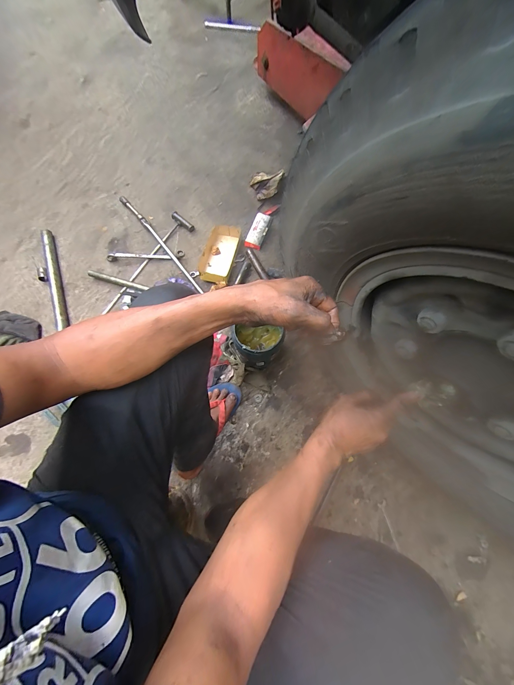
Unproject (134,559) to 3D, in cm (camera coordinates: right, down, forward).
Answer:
(-14.6, 26.0, 30.3)

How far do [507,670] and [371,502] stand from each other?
0.39 meters

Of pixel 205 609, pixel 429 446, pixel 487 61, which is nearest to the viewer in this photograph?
pixel 487 61

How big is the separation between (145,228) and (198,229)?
18.3 cm

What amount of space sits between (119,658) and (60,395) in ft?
0.83

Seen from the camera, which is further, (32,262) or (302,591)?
(32,262)

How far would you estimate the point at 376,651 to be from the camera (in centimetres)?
25.9

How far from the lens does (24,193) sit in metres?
0.92

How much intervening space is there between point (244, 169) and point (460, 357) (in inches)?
39.10

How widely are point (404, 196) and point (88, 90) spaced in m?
1.48

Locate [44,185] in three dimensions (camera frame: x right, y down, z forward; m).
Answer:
(-0.785, -0.580, 0.934)

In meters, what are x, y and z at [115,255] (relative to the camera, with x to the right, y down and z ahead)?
(-0.472, -0.291, 0.843)

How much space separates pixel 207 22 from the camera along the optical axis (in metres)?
1.17

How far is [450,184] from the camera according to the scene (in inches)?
6.96

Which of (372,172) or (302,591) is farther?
(302,591)

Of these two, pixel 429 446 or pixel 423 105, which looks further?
pixel 429 446

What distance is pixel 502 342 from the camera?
0.27 m

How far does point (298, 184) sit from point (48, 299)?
87.5 centimetres

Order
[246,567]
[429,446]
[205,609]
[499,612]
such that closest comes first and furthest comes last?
1. [205,609]
2. [246,567]
3. [429,446]
4. [499,612]

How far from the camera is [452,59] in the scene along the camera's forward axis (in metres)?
0.15

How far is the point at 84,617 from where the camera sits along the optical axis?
0.21m

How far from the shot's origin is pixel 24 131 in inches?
38.75

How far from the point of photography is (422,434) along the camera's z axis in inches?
19.16
